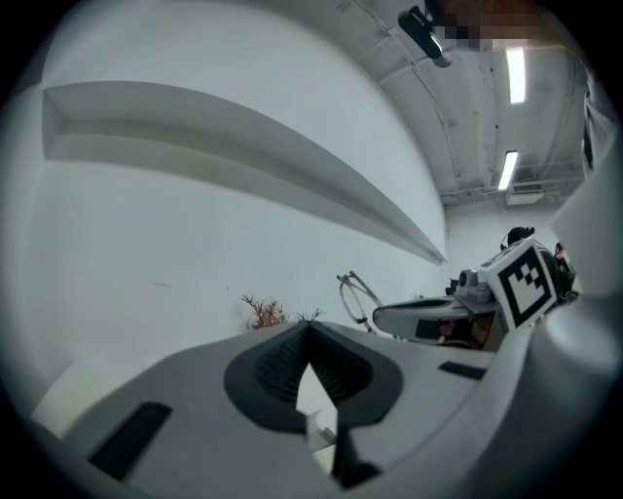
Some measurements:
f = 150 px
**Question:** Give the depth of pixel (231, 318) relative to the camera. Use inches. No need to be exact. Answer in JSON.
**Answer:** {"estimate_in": 14}

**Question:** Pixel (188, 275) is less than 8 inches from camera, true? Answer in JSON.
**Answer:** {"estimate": false}

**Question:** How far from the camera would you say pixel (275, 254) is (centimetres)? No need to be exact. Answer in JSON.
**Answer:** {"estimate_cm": 44}

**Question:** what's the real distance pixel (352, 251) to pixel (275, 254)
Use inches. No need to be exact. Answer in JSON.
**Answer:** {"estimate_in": 15}

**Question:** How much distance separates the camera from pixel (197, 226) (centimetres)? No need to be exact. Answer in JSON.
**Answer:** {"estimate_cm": 31}

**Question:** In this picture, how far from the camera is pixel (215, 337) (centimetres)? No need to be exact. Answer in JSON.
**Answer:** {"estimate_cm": 32}

